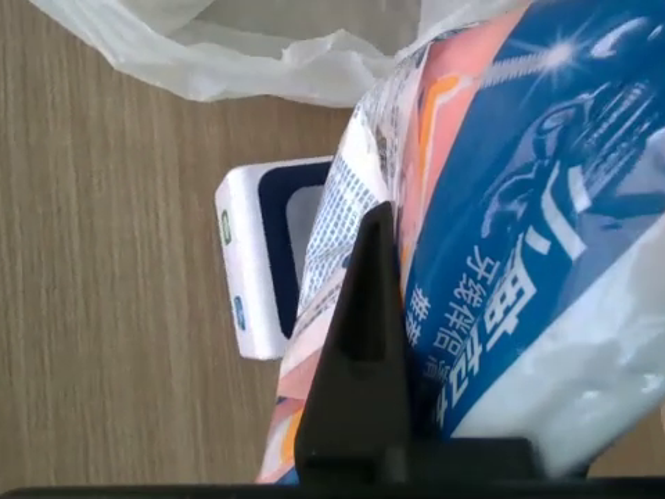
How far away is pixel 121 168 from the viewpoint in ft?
0.782

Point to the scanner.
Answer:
[262, 264]

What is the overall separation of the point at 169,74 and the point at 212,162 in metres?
0.049

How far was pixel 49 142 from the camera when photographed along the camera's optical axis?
230 mm

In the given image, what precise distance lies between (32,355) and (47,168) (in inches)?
3.45

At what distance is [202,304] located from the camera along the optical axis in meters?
0.242

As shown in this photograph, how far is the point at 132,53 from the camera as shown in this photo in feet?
0.765

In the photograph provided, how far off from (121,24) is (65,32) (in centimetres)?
4.2

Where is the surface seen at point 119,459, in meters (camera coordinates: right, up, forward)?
(-0.099, -0.098, 0.220)

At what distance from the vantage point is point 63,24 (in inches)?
9.42

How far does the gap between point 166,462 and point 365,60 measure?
22.8cm

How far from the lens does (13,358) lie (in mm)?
213

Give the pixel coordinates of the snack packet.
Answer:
(581, 237)

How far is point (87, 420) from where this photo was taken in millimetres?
218

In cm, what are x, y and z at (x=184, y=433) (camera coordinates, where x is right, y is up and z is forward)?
(-7.2, -9.1, 23.0)

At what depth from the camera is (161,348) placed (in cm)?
23.2
